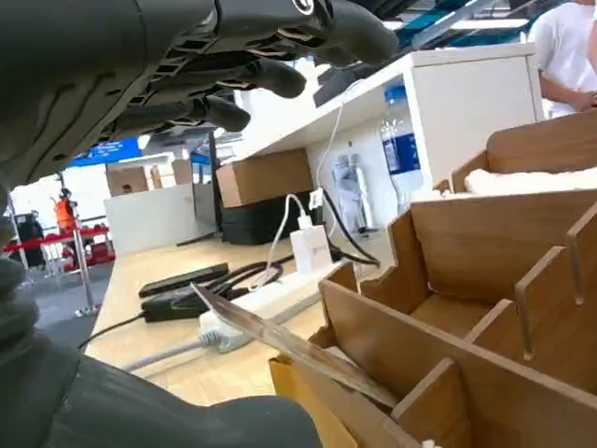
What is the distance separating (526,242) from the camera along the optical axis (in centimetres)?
16.7

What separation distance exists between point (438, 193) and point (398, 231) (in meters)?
0.03

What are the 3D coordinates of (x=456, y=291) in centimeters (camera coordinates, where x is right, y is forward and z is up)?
(8.4, 21.2, -3.6)

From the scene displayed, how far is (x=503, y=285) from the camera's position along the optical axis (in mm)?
184

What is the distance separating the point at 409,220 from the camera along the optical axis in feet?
0.74

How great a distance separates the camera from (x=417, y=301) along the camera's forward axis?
22.5 centimetres

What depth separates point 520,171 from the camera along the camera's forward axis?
8.84 inches

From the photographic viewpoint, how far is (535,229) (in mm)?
162

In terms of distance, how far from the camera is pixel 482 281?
19.5cm

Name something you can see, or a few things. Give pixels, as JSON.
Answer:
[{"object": "tray", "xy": [532, 309]}, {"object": "card", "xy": [289, 346]}]

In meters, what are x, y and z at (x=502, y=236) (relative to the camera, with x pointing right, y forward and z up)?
(0.091, 0.177, -0.006)

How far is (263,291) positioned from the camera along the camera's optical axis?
0.43m

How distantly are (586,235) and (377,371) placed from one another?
9.2 centimetres
